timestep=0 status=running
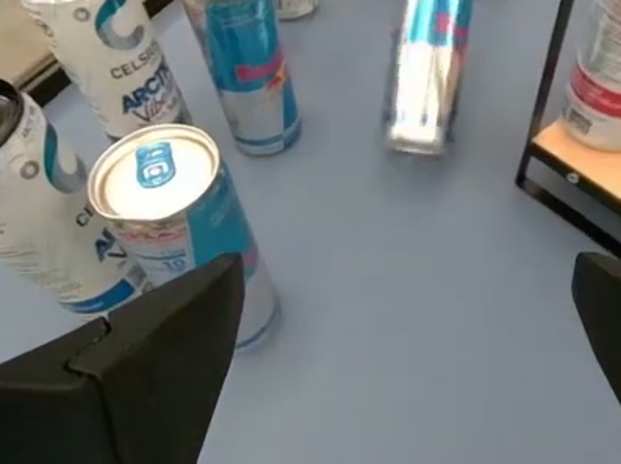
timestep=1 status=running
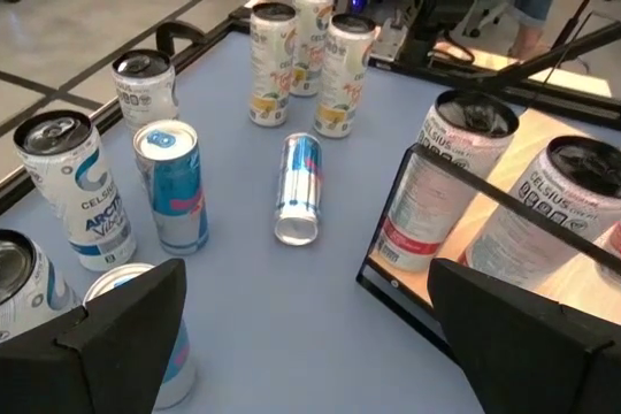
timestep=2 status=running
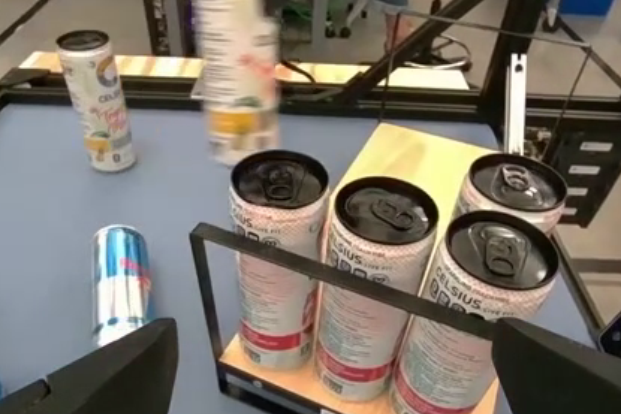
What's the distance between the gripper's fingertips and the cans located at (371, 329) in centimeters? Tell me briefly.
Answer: Something like 17.4 cm.
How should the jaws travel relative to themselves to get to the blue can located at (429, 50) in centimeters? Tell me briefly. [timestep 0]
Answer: 3.3 cm right, 2.6 cm up and 25.5 cm forward.
